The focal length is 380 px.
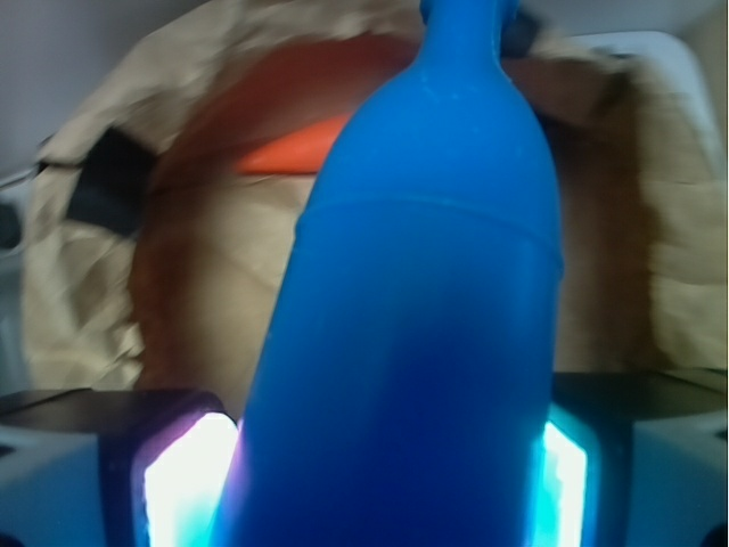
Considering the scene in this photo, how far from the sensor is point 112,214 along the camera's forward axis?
0.129 meters

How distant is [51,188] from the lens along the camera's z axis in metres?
0.120

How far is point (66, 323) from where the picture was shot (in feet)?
0.413

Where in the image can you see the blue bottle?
[422, 329]

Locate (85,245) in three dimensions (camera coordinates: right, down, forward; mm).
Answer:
(-92, -12, 128)

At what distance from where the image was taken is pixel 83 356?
129 millimetres

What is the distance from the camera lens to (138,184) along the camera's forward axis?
133mm

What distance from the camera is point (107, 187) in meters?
0.127

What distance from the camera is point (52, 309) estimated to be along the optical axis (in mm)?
124

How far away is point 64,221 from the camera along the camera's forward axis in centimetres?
12.2
